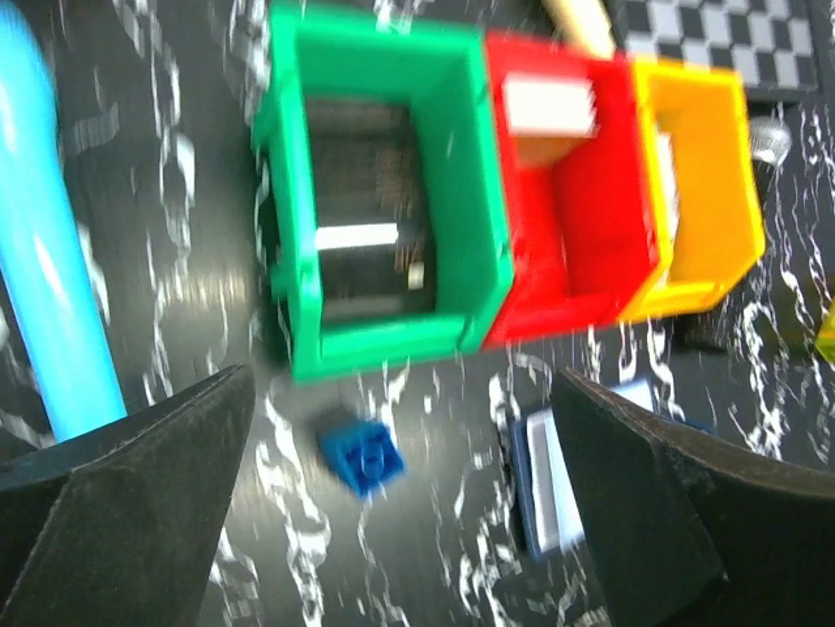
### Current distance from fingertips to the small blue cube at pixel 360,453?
148 mm

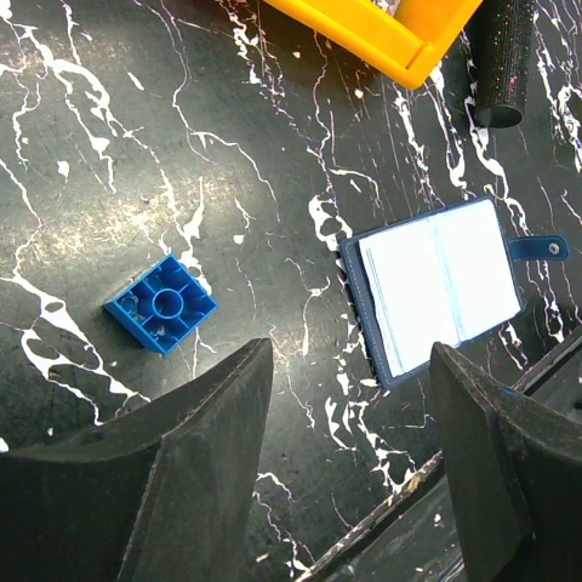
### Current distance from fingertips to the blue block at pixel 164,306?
107 mm

